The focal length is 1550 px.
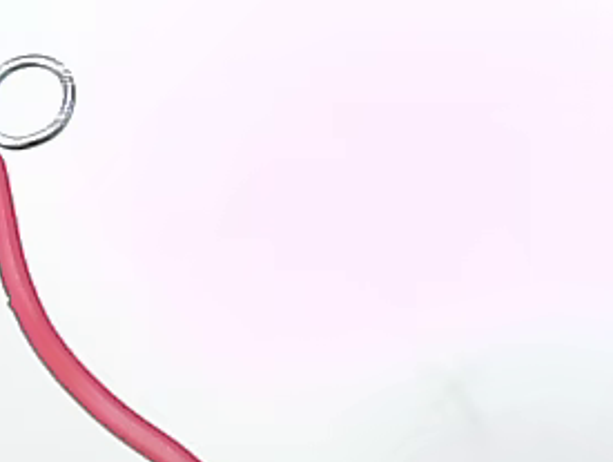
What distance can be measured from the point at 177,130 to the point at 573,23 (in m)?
0.083

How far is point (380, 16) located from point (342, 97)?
0.021 metres

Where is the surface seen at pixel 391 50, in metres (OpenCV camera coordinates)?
(0.017, -0.037, 0.312)

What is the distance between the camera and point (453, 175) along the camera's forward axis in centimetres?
29.6

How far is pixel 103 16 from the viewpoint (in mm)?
326

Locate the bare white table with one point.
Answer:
(596, 382)

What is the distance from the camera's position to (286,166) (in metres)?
0.302

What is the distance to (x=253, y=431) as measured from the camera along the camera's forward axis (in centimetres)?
27.6

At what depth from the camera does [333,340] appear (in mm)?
283

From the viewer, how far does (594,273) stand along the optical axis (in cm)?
28.2

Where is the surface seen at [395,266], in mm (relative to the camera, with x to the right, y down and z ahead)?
(17, 7, 288)

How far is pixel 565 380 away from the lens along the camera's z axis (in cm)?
27.3

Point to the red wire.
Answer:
[85, 382]

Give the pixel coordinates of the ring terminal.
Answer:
(27, 106)

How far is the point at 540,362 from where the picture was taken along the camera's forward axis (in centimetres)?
27.5

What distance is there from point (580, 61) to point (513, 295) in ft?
0.177

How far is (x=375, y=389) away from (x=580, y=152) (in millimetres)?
62
